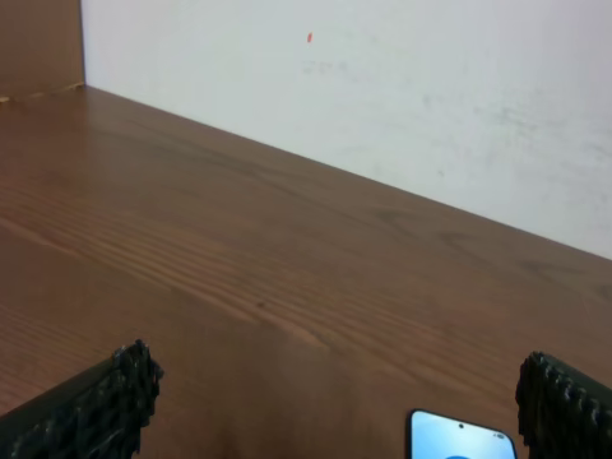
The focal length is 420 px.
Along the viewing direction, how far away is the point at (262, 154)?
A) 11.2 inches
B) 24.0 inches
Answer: B)
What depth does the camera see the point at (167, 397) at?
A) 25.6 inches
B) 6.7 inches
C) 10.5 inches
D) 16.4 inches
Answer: C)
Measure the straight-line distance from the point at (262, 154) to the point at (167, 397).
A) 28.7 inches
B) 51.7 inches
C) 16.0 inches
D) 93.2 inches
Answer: C)
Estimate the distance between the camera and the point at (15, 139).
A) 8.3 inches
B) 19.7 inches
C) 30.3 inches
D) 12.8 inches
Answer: B)
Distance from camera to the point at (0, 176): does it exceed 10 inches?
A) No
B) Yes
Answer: B)
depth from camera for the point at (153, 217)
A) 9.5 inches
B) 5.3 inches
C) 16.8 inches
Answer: C)
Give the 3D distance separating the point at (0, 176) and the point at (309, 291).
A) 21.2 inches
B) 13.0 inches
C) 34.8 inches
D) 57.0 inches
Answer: B)
